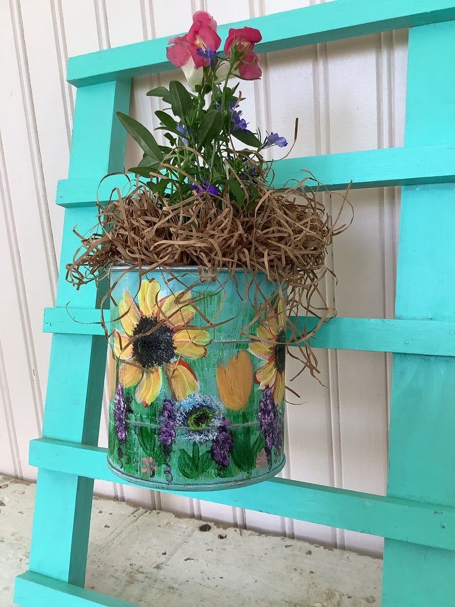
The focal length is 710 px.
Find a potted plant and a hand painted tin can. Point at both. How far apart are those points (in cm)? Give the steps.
Potted plant: pixel (206, 280), depth: about 41.6 cm
Hand painted tin can: pixel (195, 380), depth: about 42.5 cm
Gap across the image: about 5.9 cm
Depth gap = 42.5 - 41.6 = 0.9 cm
Total distance = sqrt(gap across the image^2 + depth gap^2) = sqrt(5.9^2 + 0.9^2) = 6.0 cm
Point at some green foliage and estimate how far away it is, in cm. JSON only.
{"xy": [203, 141], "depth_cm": 42.8}
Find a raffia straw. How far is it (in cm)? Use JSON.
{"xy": [221, 245], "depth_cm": 41.1}
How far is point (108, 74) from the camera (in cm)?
59.5
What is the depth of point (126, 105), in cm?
61.9
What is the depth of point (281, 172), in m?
0.531
